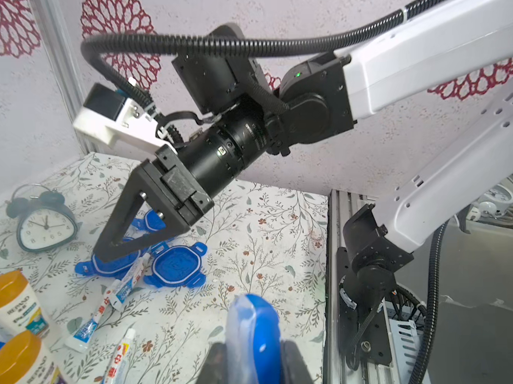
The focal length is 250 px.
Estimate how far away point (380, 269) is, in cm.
32.9
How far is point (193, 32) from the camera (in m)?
0.558
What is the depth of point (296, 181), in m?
0.697
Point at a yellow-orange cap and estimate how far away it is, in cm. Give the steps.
Position in the image: (16, 357)
Edges: (1, 348), (27, 371)
Span in the image = √((27 − 1)² + (371 − 348)²) = 35 px
Real span ≈ 3.0 cm
Distance = focal length × real span ÷ span in the image = 250 × 3.0 ÷ 35 = 21.4 cm
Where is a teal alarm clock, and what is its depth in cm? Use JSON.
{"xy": [46, 223], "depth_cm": 43.9}
